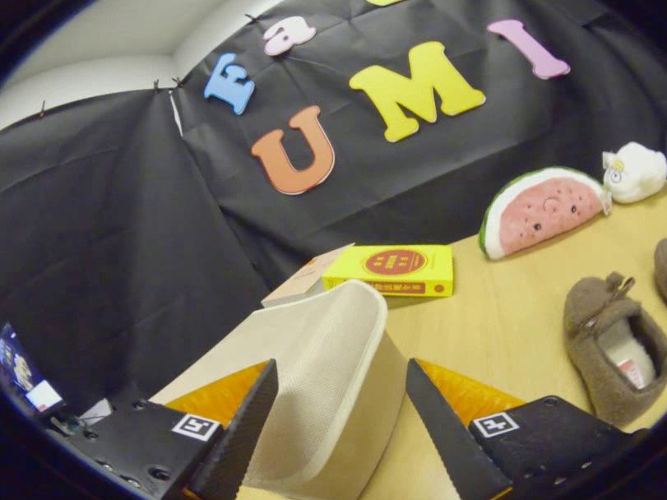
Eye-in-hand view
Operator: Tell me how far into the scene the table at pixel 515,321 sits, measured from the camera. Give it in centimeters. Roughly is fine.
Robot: 28 cm
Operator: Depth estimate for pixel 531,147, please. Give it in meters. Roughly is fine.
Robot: 0.56 m
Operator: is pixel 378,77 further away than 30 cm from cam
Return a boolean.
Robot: true
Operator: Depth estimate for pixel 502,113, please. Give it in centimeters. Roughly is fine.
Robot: 56 cm
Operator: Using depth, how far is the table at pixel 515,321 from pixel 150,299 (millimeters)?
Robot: 1053 mm
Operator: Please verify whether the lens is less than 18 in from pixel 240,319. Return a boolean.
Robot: false
